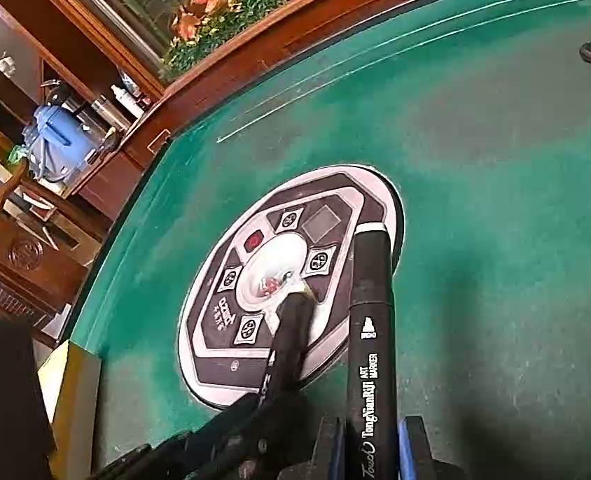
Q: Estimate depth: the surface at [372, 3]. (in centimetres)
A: 106.6
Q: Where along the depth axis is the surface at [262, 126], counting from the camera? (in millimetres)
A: 496
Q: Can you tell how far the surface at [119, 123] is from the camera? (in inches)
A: 61.4
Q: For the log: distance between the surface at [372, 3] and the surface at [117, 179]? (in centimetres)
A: 114.4
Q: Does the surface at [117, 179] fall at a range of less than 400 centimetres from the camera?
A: yes
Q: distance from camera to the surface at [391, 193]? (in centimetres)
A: 26.6
